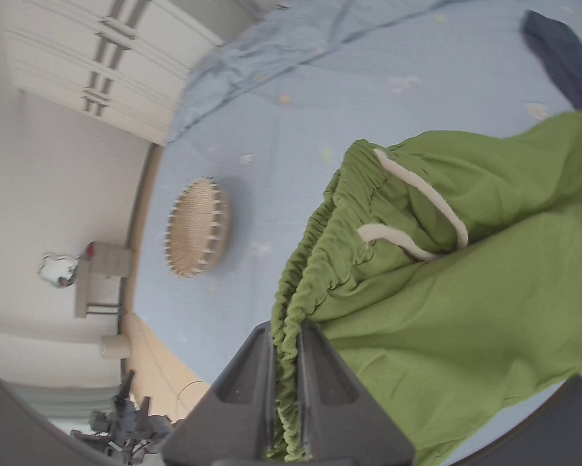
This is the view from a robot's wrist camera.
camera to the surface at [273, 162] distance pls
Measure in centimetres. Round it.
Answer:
46 cm.
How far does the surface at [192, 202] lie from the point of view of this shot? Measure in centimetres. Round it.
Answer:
60 cm.
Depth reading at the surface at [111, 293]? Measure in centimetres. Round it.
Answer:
237 cm.
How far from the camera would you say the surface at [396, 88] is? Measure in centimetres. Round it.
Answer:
31 cm.
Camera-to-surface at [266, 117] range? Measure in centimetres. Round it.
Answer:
51 cm.
